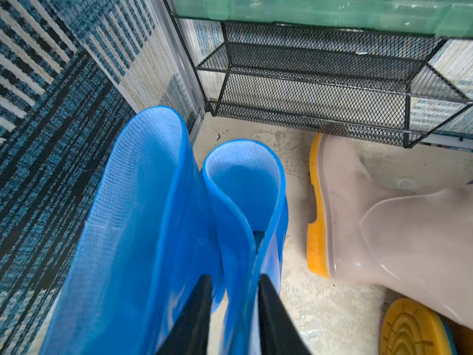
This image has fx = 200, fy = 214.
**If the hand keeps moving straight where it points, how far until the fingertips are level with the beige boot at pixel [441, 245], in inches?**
3.4 in.

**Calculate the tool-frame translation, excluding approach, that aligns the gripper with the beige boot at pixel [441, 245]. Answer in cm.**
Right: 21.1 cm / down: 6.7 cm.

